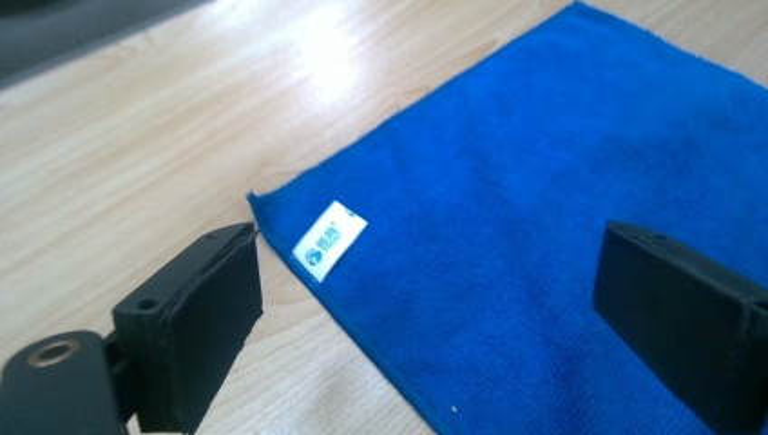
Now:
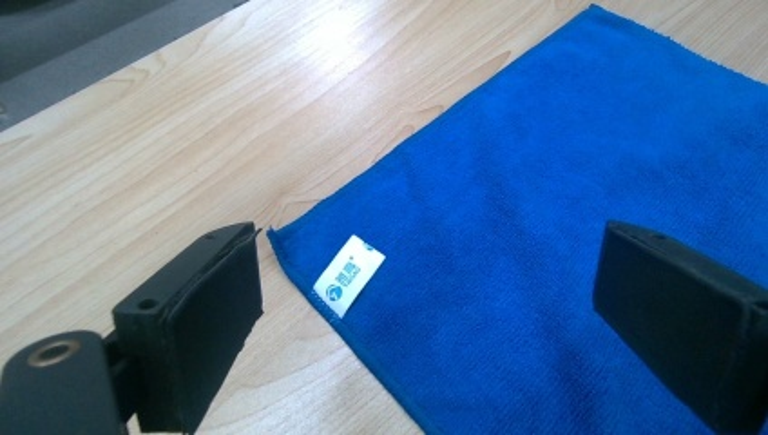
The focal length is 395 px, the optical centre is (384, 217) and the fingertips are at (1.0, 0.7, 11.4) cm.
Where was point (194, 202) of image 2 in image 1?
[175, 170]
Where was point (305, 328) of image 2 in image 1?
[283, 293]
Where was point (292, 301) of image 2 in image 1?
[270, 267]
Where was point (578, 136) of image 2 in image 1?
[562, 117]
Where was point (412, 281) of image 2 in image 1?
[394, 248]
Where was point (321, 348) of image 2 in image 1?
[299, 313]
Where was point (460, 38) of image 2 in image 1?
[448, 27]
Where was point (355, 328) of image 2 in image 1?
[335, 292]
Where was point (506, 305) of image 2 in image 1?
[488, 272]
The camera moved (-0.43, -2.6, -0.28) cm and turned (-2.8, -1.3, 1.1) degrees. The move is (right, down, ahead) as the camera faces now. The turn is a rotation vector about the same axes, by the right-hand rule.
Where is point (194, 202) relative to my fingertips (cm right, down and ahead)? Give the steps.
In image 1: (175, 170)
Lens distortion: small
Without the rotation = (175, 170) rotated by (2.8, 1.3, -1.1) degrees = (184, 155)
Shift in y = 155 - 202 = -47 px
Pixels from centre = 155 - 217 = -62 px
Depth = (focal length × move down - pixels from centre × move ahead) / shift = (395 × (-2.6) - (-62) × (-0.28)) / (-47) = (-1027 - 17.36) / (-47) = -1044.36 / (-47) = 22.2 cm
Right of the camera = (x - centre x) × depth / focal length = (194 - 384) × 22.2 / 395 = -10.7 cm
Down from the camera = (y - centre y) × depth / focal length = (202 - 217) × 22.2 / 395 = -0.8 cm
Offset = (right, down, depth) - fingertips = (-10.7, -0.8, 22.2) - (1.0, 0.7, 11.4) = (-11.7, -1.5, 10.8) cm
Is that point where the fingertips would close? no
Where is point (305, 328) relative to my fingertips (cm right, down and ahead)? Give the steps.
In image 1: (283, 293)
Lens distortion: small
Without the rotation = (283, 293) rotated by (2.8, 1.3, -1.1) degrees = (295, 275)
Shift in y = 275 - 328 = -53 px
Pixels from centre = 275 - 217 = 58 px
Depth = (focal length × move down - pixels from centre × move ahead) / shift = (395 × (-2.6) - 58 × (-0.28)) / (-53) = (-1027 - (-16.24)) / (-53) = -1010.76 / (-53) = 19.1 cm
Right of the camera = (x - centre x) × depth / focal length = (305 - 384) × 19.1 / 395 = -3.8 cm
Down from the camera = (y - centre y) × depth / focal length = (328 - 217) × 19.1 / 395 = 5.4 cm
Offset = (right, down, depth) - fingertips = (-3.8, 5.4, 19.1) - (1.0, 0.7, 11.4) = (-4.8, 4.7, 7.7) cm
Is that point where the fingertips would close? no
